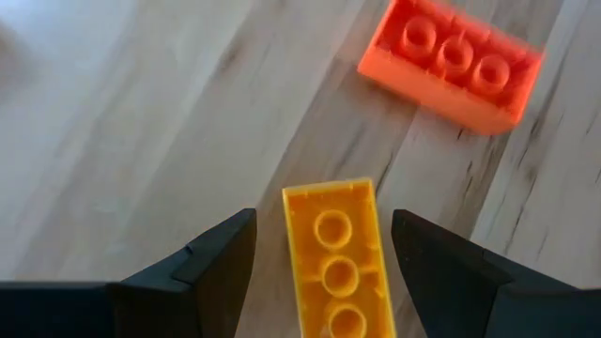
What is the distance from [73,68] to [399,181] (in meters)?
0.147

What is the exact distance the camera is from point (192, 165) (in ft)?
0.414

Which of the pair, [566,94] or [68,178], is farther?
[566,94]

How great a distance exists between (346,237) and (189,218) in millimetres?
64

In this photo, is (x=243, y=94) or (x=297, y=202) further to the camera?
(x=243, y=94)

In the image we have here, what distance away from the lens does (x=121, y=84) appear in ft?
0.421

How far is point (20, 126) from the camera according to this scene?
123 mm

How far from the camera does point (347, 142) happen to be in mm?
132

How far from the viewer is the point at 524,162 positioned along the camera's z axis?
137 mm

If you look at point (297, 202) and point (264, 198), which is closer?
point (297, 202)

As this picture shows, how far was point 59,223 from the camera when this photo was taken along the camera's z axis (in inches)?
4.71

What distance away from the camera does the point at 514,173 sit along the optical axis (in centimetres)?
13.6

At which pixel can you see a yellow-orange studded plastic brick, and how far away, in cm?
(339,260), 10.1 cm

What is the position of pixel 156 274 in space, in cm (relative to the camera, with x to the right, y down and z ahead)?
(-3.0, 2.1, 6.1)

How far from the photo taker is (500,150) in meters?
0.137

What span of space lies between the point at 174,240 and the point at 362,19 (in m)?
0.128

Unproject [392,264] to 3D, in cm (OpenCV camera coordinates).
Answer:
(3.7, 3.8, 12.6)

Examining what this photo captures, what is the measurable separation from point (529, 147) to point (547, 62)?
4.4cm
